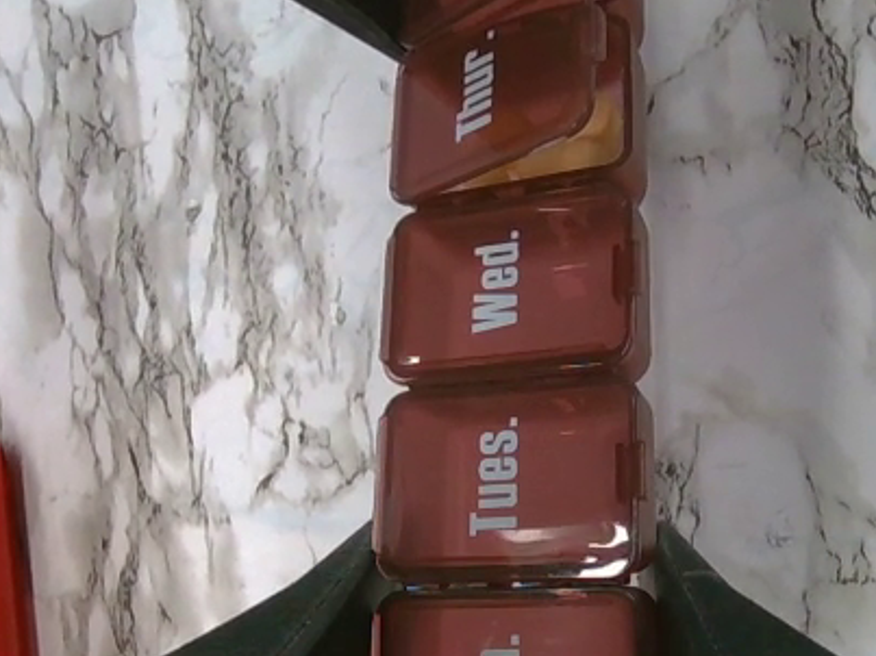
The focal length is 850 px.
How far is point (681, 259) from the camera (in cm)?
20.7
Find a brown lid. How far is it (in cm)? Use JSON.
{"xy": [503, 90], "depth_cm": 12.5}
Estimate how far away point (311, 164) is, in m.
0.253
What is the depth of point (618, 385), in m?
0.119
